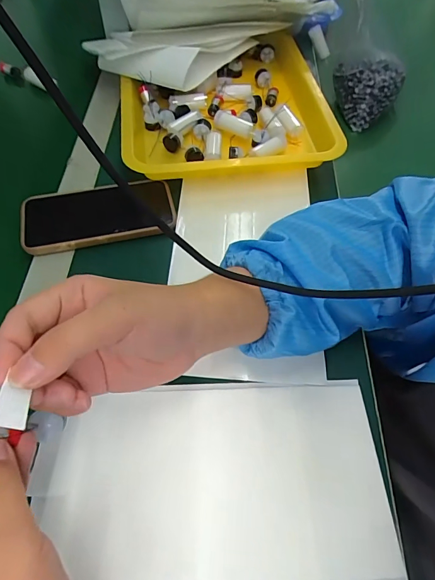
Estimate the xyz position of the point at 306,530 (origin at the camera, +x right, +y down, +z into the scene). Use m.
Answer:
(0.065, 0.176, 0.277)

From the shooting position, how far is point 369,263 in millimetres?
304

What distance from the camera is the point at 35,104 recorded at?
2.032 ft

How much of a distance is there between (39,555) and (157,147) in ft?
1.408

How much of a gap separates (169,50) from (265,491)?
0.523m

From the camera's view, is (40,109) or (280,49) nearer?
(280,49)

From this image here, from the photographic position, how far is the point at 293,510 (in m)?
0.286

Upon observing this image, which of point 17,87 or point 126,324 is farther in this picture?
point 17,87

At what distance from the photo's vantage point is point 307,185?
0.461 meters

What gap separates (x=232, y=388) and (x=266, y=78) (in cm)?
44.6

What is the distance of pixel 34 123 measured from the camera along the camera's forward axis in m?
0.670

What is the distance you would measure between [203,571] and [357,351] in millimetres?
211

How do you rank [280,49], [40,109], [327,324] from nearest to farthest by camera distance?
[327,324]
[280,49]
[40,109]

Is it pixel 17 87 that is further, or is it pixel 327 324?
pixel 17 87

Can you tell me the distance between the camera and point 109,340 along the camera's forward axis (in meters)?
0.214

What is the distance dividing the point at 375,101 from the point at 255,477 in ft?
6.253

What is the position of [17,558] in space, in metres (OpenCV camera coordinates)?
(-0.086, 0.116, 0.163)

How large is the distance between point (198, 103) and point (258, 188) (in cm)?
16.4

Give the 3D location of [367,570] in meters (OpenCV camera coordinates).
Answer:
(0.104, 0.194, 0.261)

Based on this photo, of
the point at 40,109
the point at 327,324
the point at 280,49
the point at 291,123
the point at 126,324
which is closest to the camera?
the point at 126,324

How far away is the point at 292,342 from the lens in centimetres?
28.6

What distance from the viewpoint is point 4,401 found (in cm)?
19.0

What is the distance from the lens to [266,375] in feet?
1.090
